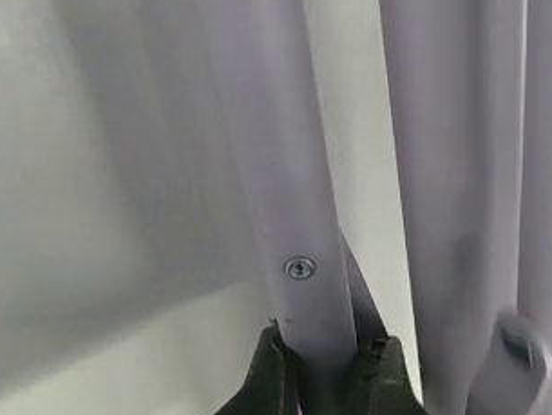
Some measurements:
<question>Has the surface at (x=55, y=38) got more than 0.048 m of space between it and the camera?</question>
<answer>yes</answer>
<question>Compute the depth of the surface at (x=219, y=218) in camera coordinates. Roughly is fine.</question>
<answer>15 cm</answer>
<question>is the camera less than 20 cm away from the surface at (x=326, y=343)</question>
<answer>yes</answer>
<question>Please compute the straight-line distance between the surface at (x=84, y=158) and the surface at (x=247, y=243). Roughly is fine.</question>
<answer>4 cm</answer>
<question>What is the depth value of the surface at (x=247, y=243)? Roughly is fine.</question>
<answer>16 cm</answer>
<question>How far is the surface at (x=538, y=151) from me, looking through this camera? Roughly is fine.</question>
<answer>11 cm</answer>
